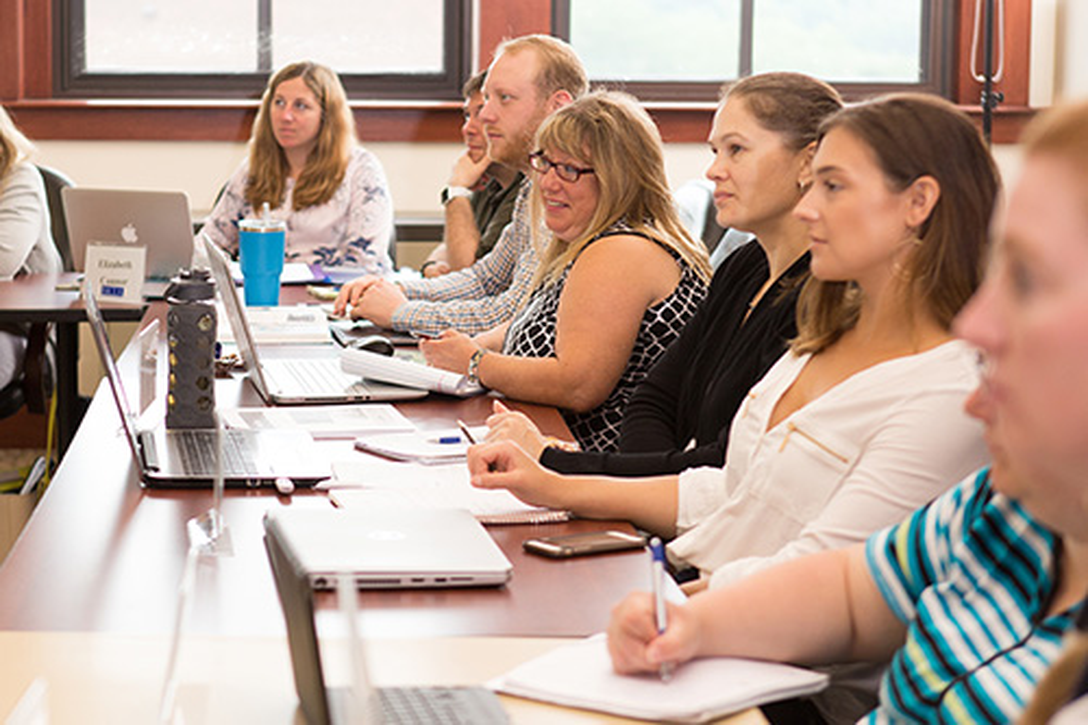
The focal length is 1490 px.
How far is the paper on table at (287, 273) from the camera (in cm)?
389.9
